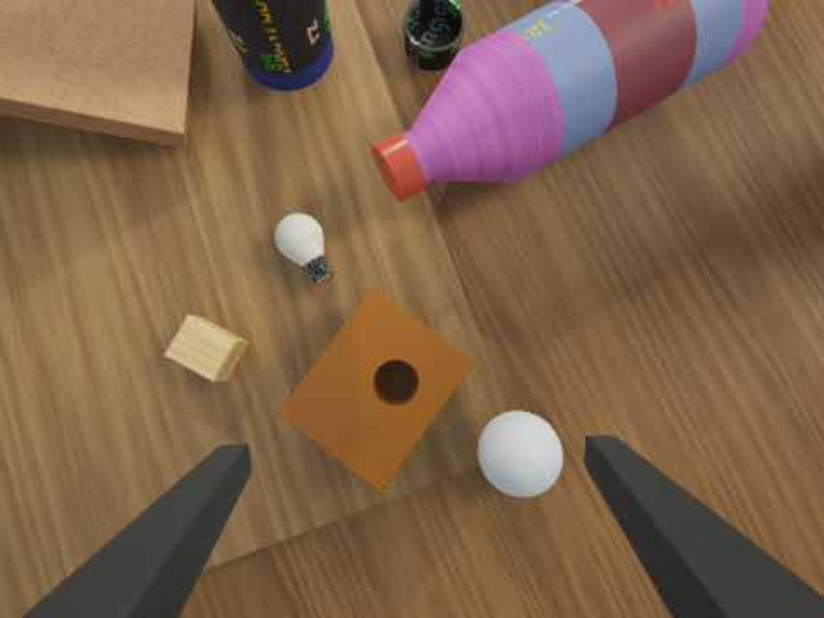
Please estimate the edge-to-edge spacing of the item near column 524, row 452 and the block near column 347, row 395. 2.6 centimeters
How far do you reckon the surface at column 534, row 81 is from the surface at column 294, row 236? 13.0 centimeters
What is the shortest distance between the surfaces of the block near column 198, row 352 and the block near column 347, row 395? 3.8 centimeters
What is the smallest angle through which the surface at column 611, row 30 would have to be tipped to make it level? 6°
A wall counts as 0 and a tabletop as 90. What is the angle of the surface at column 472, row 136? 50°
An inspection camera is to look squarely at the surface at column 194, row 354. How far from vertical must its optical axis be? 0°
